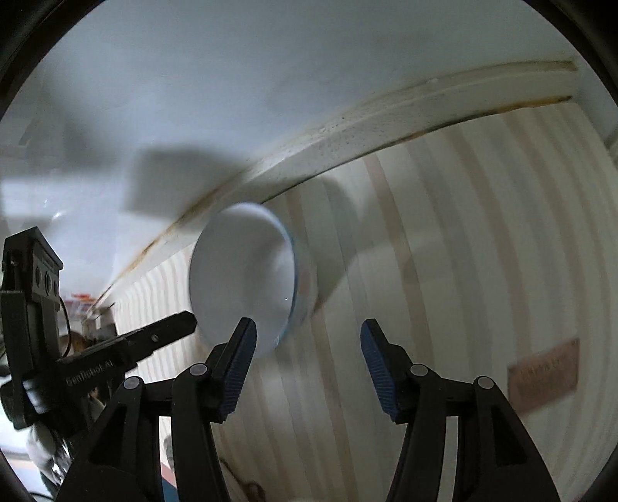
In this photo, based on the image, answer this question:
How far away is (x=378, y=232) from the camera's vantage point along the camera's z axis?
171mm

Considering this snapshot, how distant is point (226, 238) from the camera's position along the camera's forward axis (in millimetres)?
188

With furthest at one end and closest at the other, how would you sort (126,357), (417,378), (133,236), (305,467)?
(133,236), (305,467), (126,357), (417,378)

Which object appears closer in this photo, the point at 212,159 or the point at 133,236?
the point at 212,159

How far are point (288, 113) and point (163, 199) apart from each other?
0.449 feet

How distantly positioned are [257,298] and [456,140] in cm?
21.6

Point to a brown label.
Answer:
(544, 371)

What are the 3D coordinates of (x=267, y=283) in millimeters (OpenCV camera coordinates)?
(-36, 20, 213)

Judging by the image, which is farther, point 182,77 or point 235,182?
point 235,182

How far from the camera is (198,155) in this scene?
148mm

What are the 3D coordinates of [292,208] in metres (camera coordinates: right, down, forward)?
(-0.014, -0.047, 0.209)

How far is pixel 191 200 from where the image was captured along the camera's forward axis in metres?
0.20

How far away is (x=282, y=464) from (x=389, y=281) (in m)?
0.23

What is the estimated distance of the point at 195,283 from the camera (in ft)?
0.60

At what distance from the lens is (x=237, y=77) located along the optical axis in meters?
0.09

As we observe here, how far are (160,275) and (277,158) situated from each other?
27.5 cm

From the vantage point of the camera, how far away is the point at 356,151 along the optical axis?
0.561 ft

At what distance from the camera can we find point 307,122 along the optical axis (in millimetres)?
144
